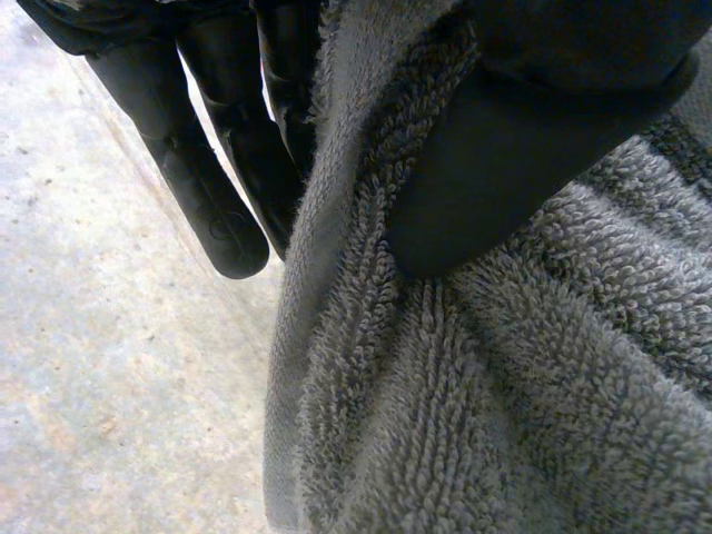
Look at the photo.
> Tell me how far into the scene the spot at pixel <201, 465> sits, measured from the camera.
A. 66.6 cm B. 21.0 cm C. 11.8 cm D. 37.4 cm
A. 66.6 cm
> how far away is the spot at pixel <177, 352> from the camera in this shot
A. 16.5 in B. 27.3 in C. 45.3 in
B. 27.3 in
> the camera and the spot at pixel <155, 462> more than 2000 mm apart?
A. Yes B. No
B. No
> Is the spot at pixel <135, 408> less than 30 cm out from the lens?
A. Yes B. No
B. No
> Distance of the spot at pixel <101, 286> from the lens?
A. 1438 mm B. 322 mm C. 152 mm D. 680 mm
D. 680 mm
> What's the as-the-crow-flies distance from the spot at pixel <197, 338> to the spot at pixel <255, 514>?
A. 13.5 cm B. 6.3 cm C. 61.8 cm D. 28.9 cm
D. 28.9 cm
